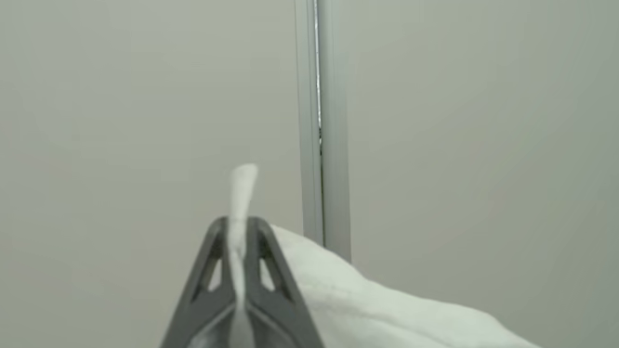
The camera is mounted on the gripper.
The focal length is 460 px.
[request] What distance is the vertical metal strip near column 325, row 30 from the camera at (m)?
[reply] 0.681 m
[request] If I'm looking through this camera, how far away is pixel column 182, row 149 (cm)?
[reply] 62.4 cm
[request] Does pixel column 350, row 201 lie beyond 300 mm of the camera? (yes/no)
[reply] Yes
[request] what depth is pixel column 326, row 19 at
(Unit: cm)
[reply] 68.1 cm
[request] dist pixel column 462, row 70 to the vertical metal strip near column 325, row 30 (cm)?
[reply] 22.9 cm
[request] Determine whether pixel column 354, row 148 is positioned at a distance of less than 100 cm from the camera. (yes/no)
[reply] Yes
